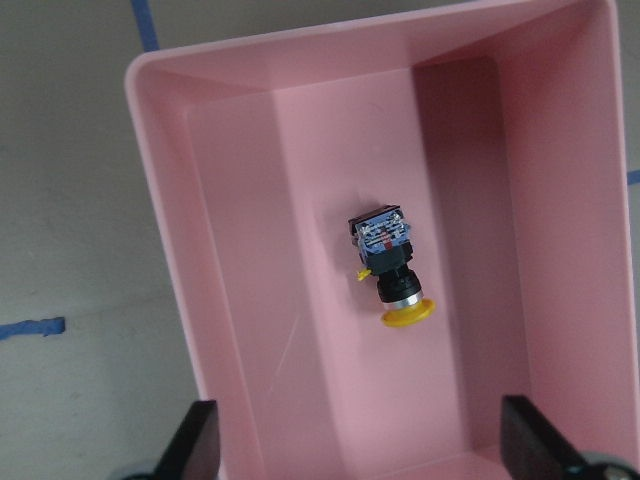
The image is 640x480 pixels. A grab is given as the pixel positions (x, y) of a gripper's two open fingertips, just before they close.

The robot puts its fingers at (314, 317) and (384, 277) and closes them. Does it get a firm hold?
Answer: No

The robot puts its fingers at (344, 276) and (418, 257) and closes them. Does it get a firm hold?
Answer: Yes

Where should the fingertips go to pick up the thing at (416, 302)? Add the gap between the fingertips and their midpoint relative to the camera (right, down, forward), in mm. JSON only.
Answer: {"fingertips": [[340, 279], [421, 247]], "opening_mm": 61, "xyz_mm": [42, 15, 327]}

